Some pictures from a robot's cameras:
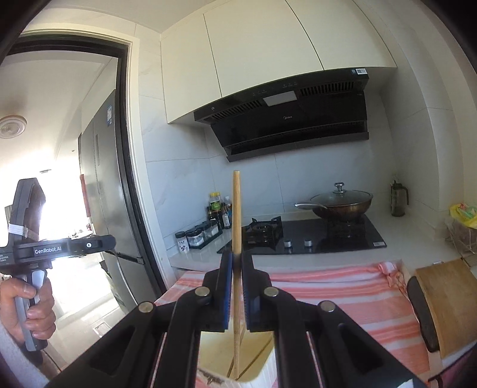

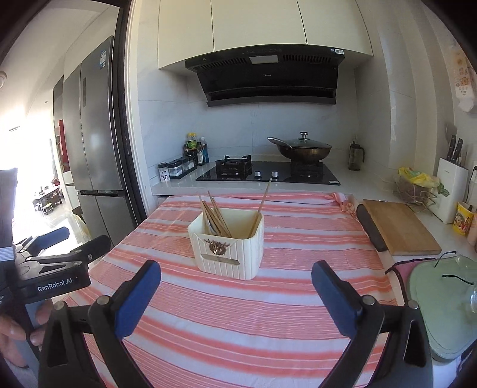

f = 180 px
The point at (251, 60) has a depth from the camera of 786 millimetres.
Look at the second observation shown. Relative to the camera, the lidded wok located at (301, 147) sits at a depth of 824 millimetres.
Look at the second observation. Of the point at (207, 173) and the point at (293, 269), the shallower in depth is the point at (293, 269).
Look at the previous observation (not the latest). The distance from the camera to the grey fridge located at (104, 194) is 1001 millimetres.
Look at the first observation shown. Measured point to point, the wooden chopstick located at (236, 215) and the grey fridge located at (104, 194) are 1234 millimetres apart.
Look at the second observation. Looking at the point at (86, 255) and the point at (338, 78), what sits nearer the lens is the point at (86, 255).
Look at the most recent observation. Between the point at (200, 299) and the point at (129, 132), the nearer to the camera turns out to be the point at (200, 299).
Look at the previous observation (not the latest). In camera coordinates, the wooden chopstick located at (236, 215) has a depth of 136 millimetres.
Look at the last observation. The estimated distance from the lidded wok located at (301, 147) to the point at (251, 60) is 582 millimetres.
